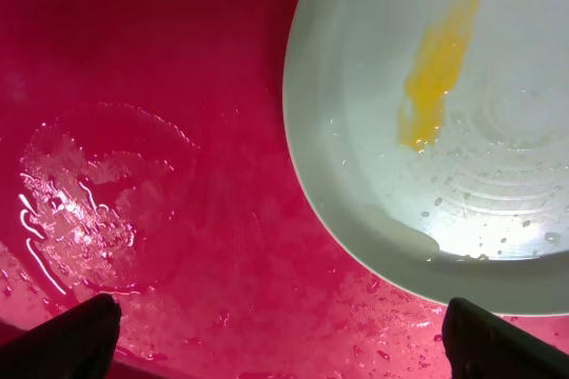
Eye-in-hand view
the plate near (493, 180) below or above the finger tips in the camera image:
above
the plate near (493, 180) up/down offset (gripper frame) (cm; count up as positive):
+1.2
